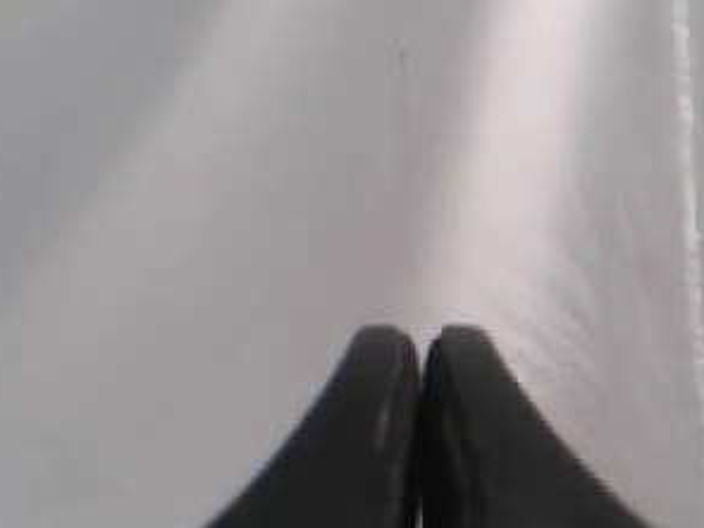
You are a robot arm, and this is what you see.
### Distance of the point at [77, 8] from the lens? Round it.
67cm

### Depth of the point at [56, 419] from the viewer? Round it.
76cm

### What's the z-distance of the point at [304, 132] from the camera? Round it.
65cm

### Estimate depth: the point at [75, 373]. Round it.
75cm

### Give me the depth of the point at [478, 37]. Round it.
60cm

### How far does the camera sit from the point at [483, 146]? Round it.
62cm

